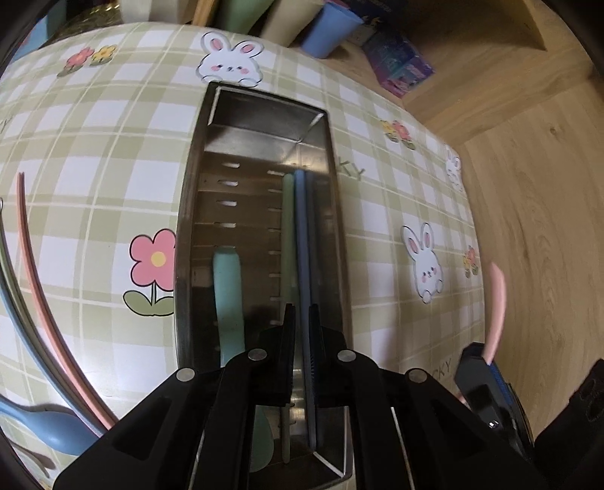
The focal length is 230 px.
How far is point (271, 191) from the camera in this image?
0.562 ft

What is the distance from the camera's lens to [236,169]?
0.162m

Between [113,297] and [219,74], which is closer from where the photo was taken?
[113,297]

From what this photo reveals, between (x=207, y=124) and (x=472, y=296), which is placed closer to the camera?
(x=207, y=124)

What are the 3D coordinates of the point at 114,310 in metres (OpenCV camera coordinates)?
(-0.111, 0.036, 0.103)

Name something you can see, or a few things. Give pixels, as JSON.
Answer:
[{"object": "tray", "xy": [194, 211]}]

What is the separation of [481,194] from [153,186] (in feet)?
1.747

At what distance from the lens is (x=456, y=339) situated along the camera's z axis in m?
0.264

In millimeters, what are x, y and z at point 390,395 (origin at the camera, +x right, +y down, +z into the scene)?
(32, 51, 66)

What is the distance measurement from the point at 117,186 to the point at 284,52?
0.254 meters

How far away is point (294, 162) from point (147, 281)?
5.74 inches

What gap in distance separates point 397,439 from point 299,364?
0.107 m

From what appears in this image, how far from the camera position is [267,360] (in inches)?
3.06

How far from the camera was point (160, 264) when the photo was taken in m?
0.124

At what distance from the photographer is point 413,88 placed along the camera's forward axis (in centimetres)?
36.0

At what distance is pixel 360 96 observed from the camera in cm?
27.4

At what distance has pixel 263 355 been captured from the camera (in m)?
0.081

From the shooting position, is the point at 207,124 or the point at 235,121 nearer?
the point at 207,124
